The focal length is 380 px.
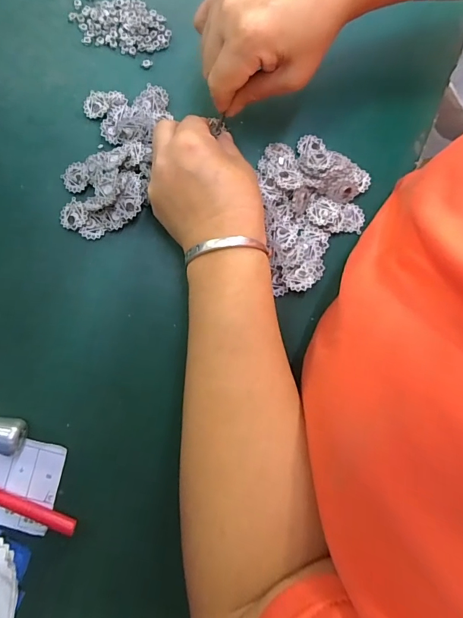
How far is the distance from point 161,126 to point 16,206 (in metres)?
0.129

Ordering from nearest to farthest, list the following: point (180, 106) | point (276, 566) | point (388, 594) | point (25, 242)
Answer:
point (388, 594) < point (276, 566) < point (25, 242) < point (180, 106)

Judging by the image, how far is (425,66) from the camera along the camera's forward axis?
0.342 metres

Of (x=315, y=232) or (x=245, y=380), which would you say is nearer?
(x=245, y=380)

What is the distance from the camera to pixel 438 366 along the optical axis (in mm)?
173

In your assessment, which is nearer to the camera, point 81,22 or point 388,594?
point 388,594

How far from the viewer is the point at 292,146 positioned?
307 mm

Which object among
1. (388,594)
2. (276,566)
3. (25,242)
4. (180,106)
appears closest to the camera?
(388,594)

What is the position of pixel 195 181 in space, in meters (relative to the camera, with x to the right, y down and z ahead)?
(-0.024, -0.082, 0.226)

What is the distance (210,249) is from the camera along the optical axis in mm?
230

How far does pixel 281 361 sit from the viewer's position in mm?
233

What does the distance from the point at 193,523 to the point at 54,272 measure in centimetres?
18.6

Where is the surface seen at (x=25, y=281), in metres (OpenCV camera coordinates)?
(-0.157, -0.023, 0.267)

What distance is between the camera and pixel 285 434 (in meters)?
0.214

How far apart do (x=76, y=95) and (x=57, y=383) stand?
0.231 m

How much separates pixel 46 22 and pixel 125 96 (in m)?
0.102

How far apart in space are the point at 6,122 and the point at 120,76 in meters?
0.103

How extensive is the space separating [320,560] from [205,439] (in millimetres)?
68

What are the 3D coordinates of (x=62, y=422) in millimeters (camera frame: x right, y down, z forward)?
(-122, 76, 271)

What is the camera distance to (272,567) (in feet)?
0.634

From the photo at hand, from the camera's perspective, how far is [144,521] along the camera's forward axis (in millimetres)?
279

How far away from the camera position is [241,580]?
191mm

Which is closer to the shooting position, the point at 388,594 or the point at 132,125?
the point at 388,594
